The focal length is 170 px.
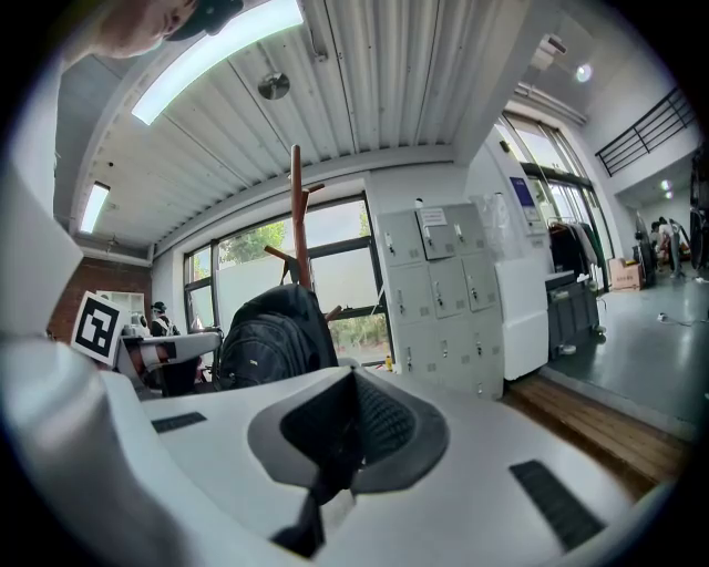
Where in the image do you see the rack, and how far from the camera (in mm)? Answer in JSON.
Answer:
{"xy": [297, 209], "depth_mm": 421}

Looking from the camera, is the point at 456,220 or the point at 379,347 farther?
the point at 379,347

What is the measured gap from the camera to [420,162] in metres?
1.751

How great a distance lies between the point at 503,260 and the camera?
3.888 ft

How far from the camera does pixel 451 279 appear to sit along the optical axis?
1181 mm

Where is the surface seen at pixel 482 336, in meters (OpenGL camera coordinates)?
(1.011, -0.425, -1.122)

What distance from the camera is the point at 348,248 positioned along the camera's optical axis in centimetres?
208.3

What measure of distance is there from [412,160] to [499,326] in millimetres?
2020

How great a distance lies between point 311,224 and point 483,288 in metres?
2.125

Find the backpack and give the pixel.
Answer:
[271, 326]

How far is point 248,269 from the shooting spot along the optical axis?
222.2 cm

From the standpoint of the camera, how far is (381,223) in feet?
4.199

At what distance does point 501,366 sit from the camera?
1078 mm

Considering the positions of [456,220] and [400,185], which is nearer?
[456,220]

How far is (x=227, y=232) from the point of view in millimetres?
2268

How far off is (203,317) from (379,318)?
295.8cm

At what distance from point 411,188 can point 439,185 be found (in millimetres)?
366

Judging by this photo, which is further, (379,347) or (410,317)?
(379,347)

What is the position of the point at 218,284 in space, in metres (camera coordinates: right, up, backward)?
(-2.228, -0.016, -2.271)
